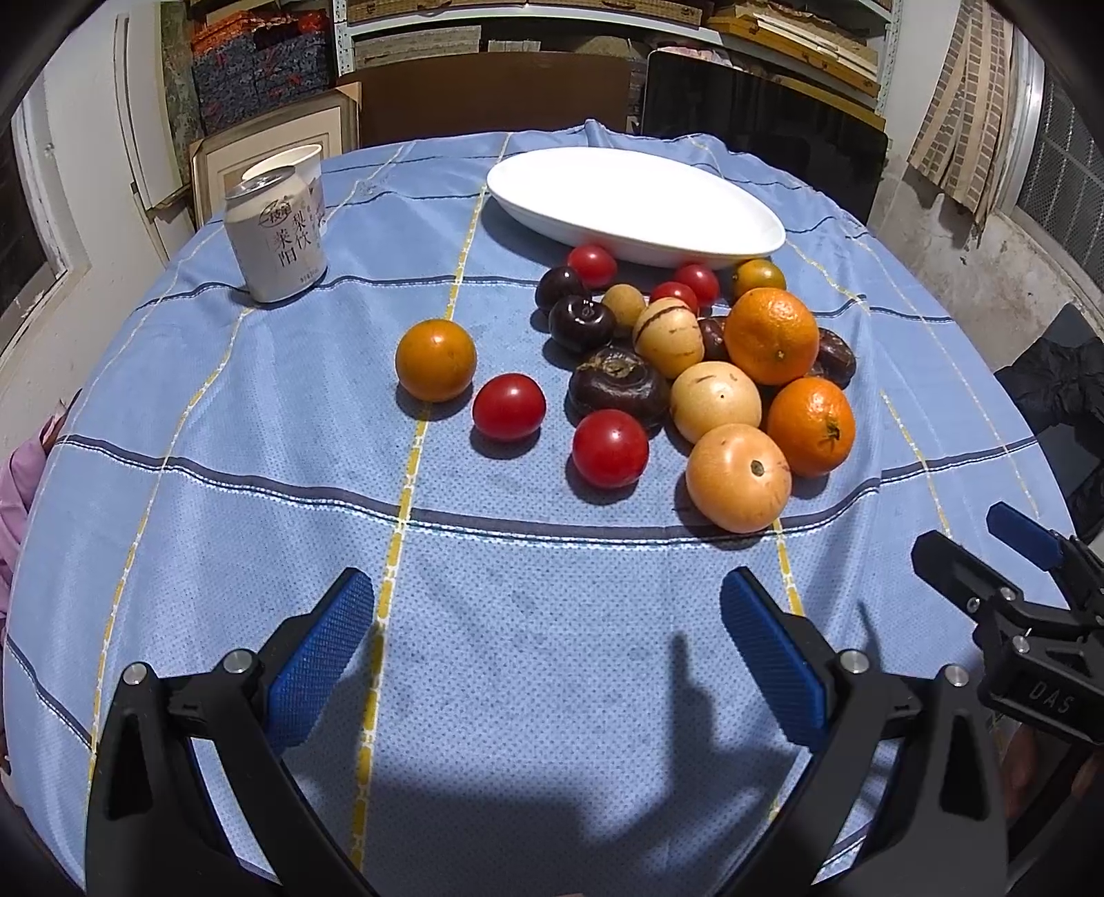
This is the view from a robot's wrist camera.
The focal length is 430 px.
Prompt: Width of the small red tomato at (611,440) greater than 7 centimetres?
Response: no

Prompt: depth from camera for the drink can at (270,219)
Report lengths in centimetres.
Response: It's about 19.5 centimetres away.

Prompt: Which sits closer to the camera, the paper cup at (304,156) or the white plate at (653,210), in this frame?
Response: That's the paper cup.

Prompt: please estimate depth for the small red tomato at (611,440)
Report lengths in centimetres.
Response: The small red tomato at (611,440) sits about 15.6 centimetres away.

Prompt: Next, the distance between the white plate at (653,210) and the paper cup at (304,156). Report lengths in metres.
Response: 0.314 metres

